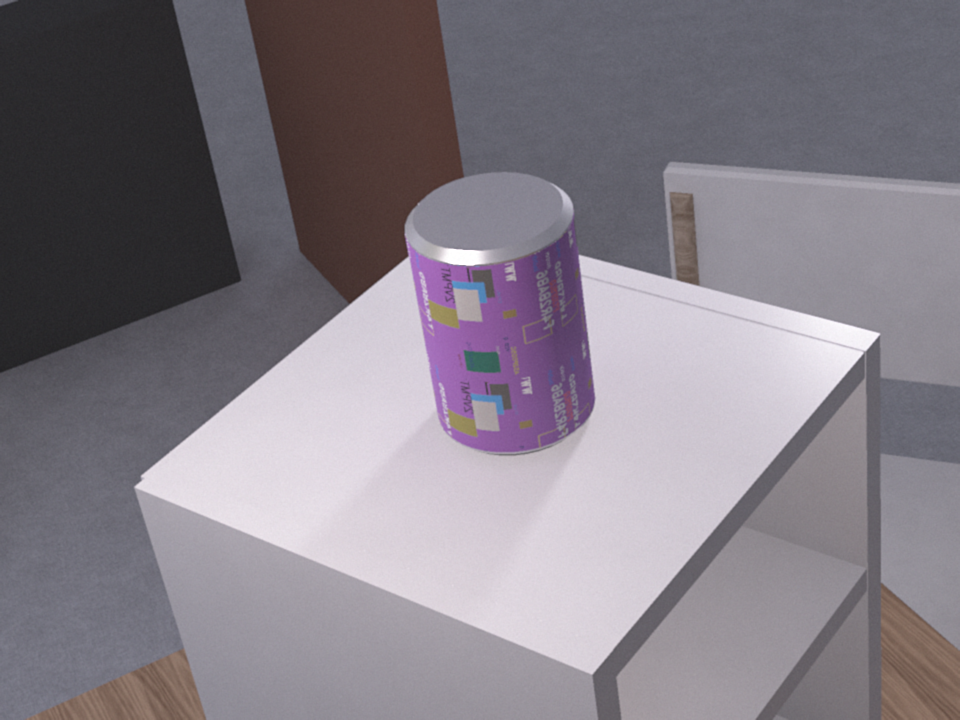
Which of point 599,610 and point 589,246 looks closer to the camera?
point 599,610

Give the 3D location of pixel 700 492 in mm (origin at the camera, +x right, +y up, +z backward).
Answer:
(95, -57, -779)

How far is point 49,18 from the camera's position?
3.224 m

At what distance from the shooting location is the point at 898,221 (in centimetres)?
199.7

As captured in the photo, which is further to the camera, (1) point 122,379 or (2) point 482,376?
(1) point 122,379

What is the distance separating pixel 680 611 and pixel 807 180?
1.174m

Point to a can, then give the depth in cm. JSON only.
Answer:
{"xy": [502, 312], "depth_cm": 76.8}

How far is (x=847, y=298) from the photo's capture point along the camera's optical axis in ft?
6.828

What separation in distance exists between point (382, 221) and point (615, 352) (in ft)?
7.438

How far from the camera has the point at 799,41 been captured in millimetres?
4177

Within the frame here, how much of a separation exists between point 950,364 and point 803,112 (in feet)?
6.237

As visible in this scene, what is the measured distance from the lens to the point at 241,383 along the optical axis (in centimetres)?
333.4

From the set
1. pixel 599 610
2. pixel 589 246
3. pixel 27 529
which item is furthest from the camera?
pixel 589 246

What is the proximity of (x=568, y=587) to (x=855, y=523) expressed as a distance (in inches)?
9.09

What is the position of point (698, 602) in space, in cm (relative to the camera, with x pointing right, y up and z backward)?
(11.2, -12.4, -92.1)

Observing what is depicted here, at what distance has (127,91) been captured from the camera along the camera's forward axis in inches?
130.62

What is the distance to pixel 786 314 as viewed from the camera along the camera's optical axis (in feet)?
2.884

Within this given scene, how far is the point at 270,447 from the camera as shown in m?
0.846
